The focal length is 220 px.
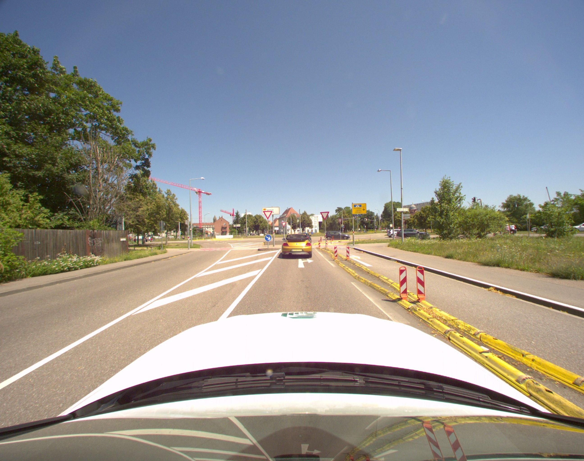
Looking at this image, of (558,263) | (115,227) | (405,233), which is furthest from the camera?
(405,233)

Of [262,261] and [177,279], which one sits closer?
[177,279]

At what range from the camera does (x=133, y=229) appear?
127ft

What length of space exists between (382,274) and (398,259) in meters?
3.63

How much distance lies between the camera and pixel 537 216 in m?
21.1

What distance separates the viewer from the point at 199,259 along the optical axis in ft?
46.7

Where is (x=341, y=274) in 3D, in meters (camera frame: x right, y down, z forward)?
(1.60, 1.59, 7.71)

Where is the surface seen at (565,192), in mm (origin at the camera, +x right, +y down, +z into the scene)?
(54347, -7245, 44003)

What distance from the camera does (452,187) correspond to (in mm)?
20574

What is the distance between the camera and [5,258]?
784cm

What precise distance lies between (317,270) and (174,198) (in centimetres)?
3318

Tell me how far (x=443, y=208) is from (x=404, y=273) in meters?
20.2

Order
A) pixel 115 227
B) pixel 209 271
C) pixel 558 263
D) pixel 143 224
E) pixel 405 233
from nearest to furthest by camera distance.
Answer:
pixel 558 263 < pixel 209 271 < pixel 115 227 < pixel 405 233 < pixel 143 224

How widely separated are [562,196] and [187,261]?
6927cm

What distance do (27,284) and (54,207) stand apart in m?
10.2

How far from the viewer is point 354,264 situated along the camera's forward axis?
10.0 m

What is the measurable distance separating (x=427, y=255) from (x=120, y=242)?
63.8ft

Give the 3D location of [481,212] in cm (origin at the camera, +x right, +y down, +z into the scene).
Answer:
(1661, -147, 1954)

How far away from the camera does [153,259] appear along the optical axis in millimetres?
15018

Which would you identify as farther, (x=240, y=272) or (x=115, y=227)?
(x=115, y=227)

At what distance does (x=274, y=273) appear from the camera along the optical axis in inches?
318

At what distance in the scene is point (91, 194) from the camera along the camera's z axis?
46.4ft

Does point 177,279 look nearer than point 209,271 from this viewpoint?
Yes
